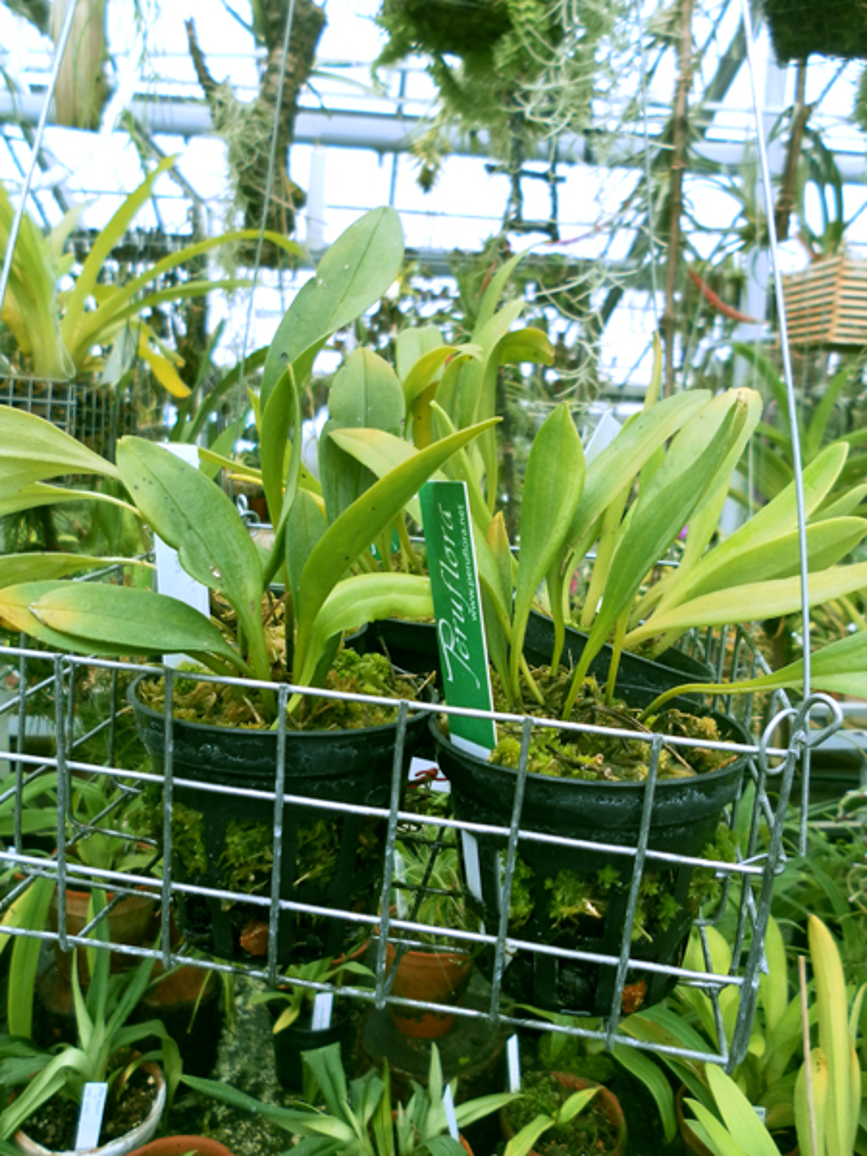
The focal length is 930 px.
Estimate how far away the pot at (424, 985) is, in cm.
96.1
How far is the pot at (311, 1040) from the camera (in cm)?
95.9
